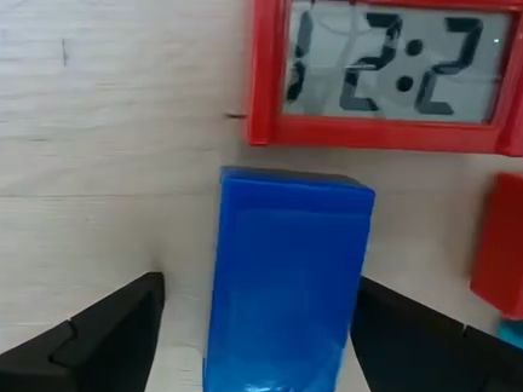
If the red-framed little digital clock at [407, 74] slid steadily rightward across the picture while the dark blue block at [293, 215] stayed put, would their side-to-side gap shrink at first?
No
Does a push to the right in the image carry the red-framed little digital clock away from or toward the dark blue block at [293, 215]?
Away from
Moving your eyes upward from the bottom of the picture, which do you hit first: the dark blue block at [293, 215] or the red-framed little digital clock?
The dark blue block
